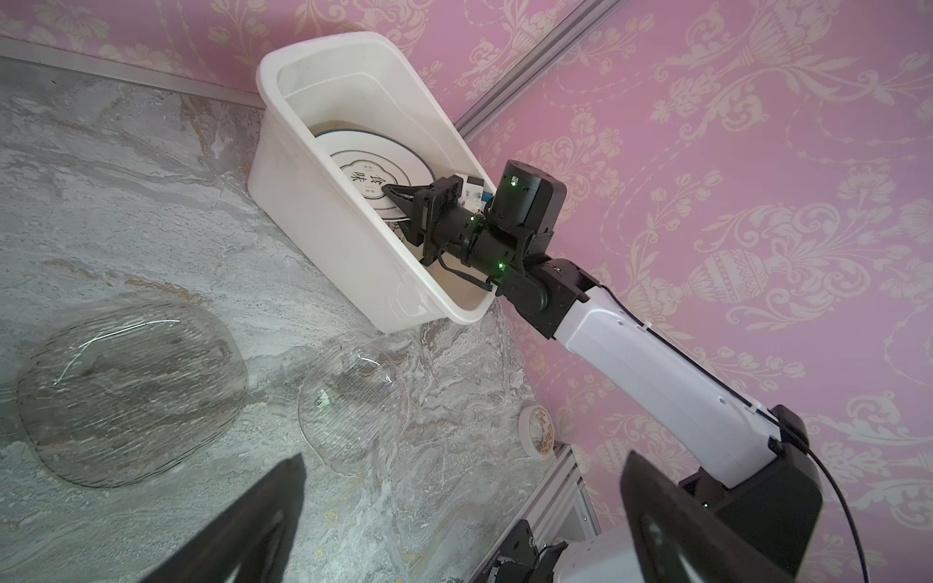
Q1. To set a sponge in the opposite half of the image from the part of the white plastic bin at <312, 227>, should the robot put it in the right or left half?
A1. right

Q2. To keep the part of the white plastic bin at <312, 227> in view, which half of the photo should you cover, the right or left?
A2. right

